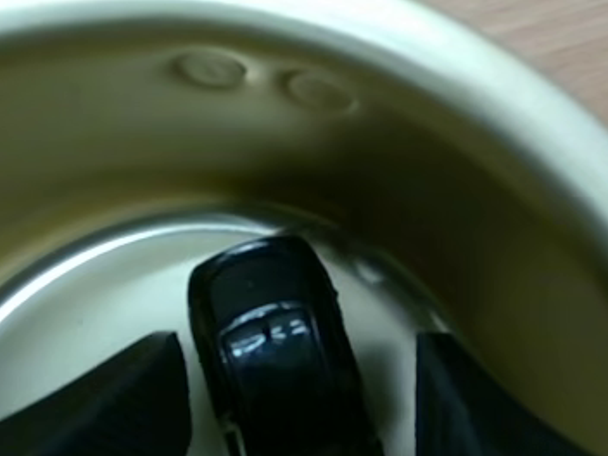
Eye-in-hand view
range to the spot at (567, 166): 81 mm
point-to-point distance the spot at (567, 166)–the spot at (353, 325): 70 mm
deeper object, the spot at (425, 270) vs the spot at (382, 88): the spot at (425, 270)
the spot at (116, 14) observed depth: 86 mm
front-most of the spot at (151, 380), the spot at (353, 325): the spot at (151, 380)
